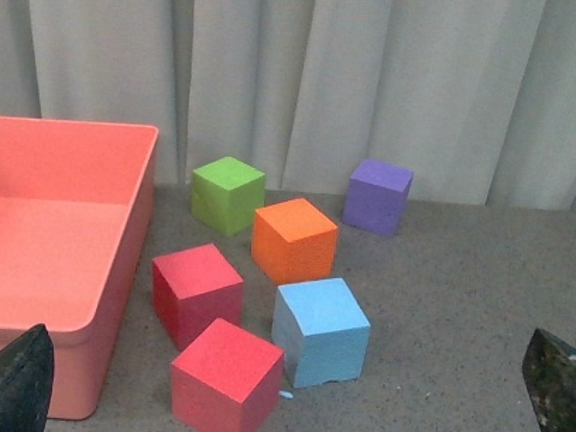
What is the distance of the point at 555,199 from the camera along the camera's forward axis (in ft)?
2.473

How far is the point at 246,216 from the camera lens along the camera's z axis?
640 mm

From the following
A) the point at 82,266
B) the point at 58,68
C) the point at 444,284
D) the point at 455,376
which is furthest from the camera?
the point at 58,68

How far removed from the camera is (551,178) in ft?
2.429

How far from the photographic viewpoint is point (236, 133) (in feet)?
2.238

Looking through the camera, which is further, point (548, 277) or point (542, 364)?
point (548, 277)

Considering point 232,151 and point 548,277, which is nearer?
point 548,277

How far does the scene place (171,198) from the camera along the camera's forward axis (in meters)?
0.687

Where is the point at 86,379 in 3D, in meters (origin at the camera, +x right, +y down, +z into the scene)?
(-0.139, 0.112, 0.372)

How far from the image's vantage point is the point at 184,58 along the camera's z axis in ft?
2.147

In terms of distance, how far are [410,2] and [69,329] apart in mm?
496

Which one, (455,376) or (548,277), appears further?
(548,277)

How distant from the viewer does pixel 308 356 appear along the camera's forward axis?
1.427ft

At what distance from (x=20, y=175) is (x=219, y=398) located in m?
0.406

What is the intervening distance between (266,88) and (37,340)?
2.010 ft

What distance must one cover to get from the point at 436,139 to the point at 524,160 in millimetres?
125

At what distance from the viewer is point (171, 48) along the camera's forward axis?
640mm

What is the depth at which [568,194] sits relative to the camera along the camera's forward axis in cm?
75.0

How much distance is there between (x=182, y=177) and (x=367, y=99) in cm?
24.7

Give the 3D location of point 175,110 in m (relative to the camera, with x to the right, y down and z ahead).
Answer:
(-0.136, -0.127, 0.678)

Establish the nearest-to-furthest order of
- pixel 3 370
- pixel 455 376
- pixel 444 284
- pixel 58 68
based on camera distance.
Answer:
1. pixel 3 370
2. pixel 455 376
3. pixel 444 284
4. pixel 58 68

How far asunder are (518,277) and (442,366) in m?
0.187

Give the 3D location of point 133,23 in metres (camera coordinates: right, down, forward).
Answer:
(-0.171, -0.212, 0.616)
